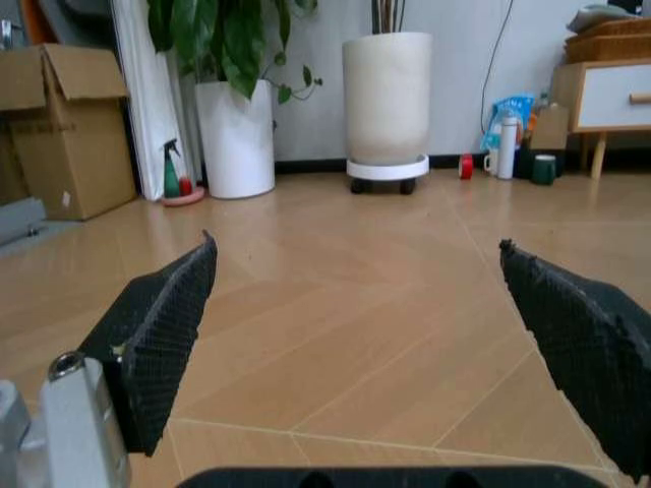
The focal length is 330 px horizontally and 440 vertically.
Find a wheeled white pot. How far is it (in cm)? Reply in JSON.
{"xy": [387, 101], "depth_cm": 139.7}
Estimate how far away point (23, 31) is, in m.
1.68
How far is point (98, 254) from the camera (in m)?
1.14
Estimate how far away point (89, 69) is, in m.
1.46
